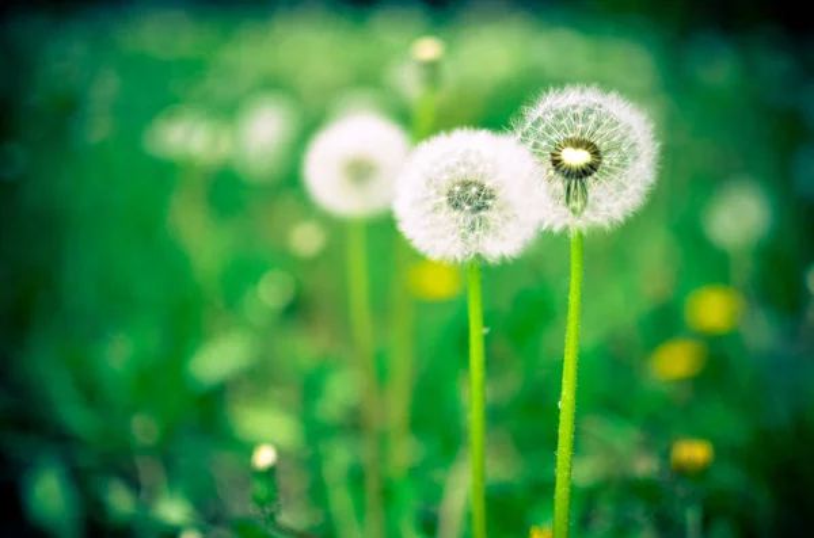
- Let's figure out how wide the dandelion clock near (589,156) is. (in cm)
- 4.4 cm
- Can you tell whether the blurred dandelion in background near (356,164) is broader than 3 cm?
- yes
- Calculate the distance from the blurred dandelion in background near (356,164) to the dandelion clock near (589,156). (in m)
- 0.166 m
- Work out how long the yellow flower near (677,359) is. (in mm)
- 30 mm
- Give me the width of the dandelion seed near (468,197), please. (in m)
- 0.047 m
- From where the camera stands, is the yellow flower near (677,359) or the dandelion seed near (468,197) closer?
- the dandelion seed
